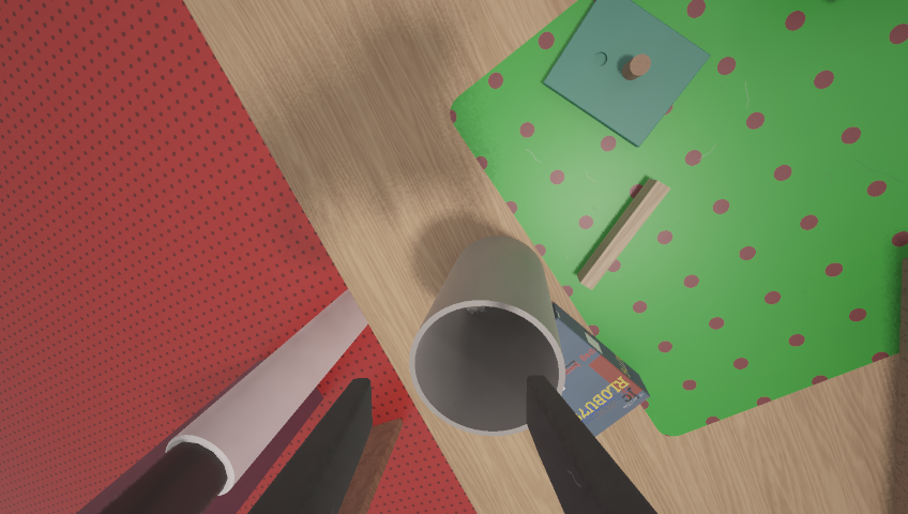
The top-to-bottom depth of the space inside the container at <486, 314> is 129 millimetres.
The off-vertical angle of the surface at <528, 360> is 0°.
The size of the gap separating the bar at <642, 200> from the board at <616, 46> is 26 millimetres.
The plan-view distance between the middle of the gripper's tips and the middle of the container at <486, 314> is 30 millimetres.
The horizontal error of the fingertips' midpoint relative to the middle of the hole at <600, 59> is 159 millimetres.
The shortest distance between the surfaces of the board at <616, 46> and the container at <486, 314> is 107 millimetres.
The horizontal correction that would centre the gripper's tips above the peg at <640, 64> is 163 millimetres.
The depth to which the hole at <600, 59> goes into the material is 3 millimetres.
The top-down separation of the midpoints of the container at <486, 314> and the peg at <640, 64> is 184 millimetres.
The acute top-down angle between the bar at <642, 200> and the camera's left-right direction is 61°.
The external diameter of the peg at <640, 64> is 12 millimetres.
